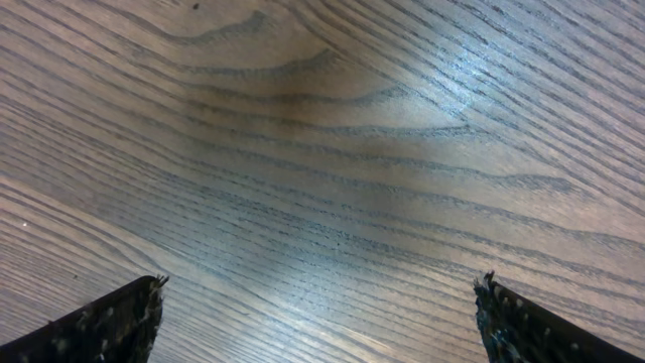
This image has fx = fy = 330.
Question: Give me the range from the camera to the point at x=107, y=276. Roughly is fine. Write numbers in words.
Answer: seventeen centimetres

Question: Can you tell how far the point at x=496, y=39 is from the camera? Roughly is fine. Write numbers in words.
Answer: twelve centimetres

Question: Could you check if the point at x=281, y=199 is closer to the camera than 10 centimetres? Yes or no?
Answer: no

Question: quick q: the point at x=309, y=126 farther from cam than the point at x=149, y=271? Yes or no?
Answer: no

